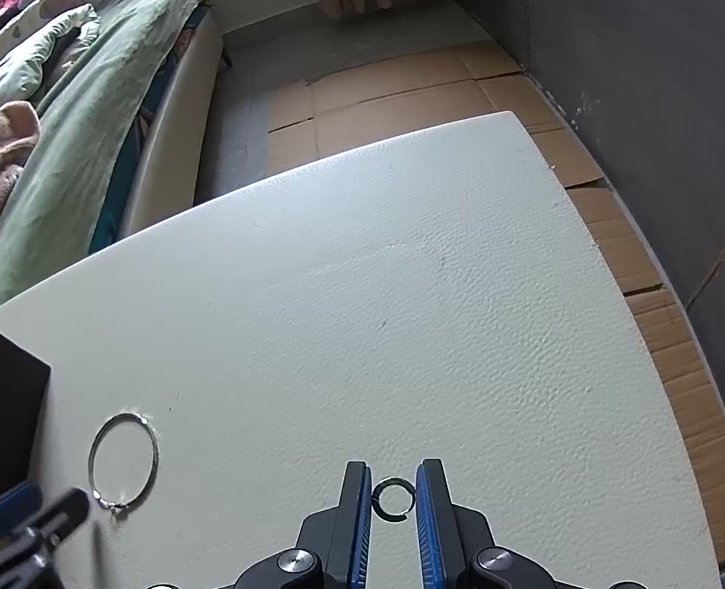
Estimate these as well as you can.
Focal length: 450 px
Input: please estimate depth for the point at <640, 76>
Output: 53.6 cm
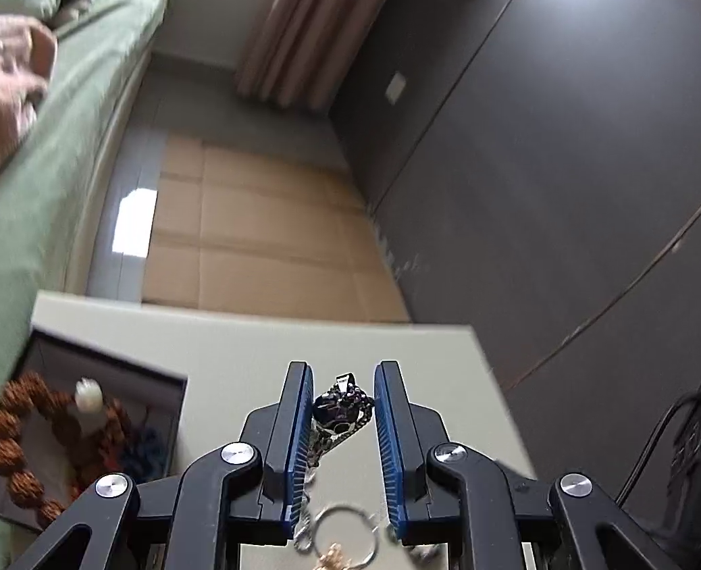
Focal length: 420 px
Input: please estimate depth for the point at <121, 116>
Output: 75.9 cm
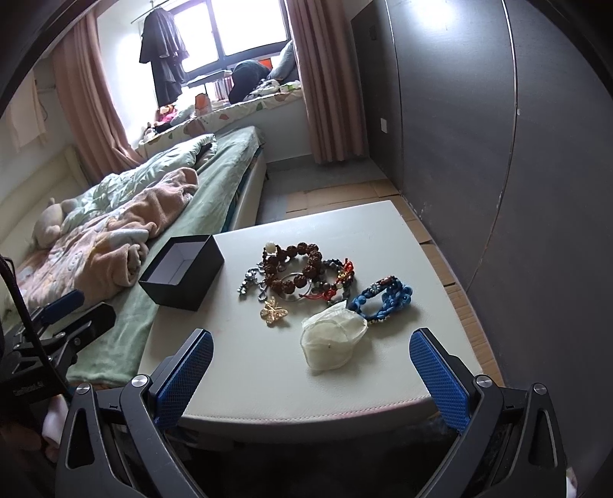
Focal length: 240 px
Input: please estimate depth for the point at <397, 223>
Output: 38.0 cm
